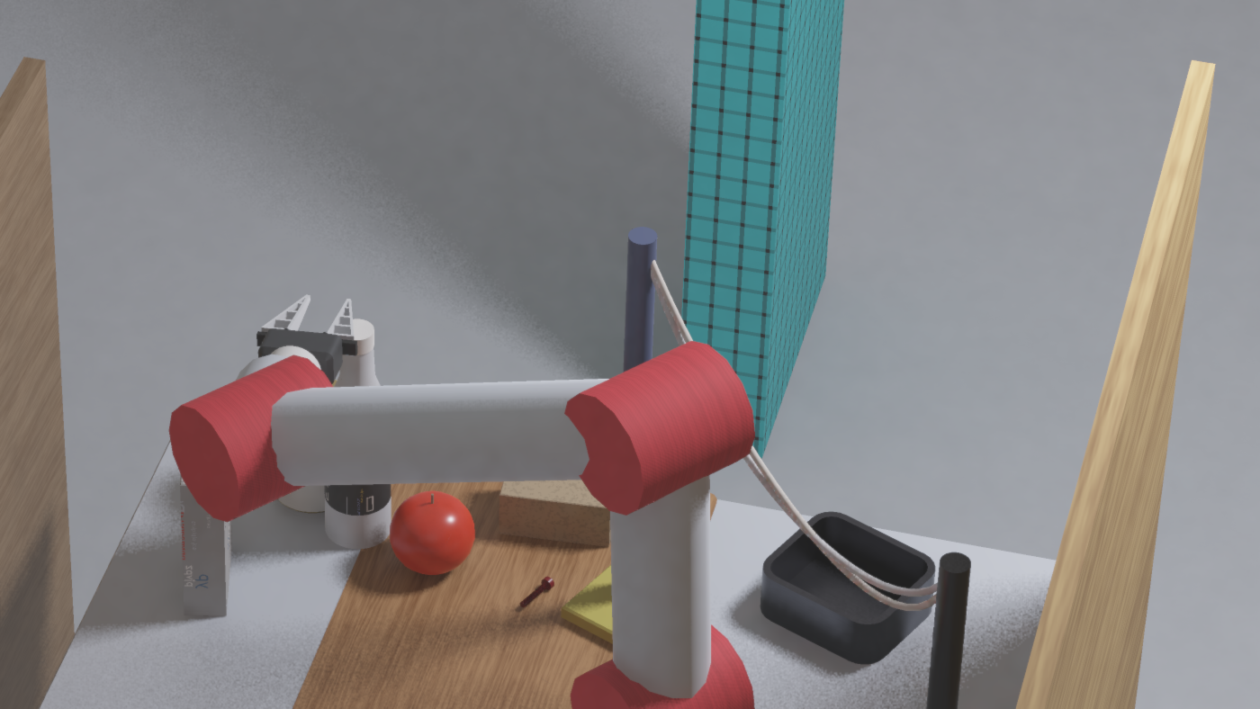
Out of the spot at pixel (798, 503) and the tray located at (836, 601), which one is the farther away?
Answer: The spot at pixel (798, 503).
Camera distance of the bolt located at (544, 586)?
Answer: Approximately 15.2 ft.
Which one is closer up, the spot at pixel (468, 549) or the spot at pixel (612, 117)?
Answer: The spot at pixel (468, 549).
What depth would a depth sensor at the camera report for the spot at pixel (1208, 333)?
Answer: Approximately 20.6 ft.
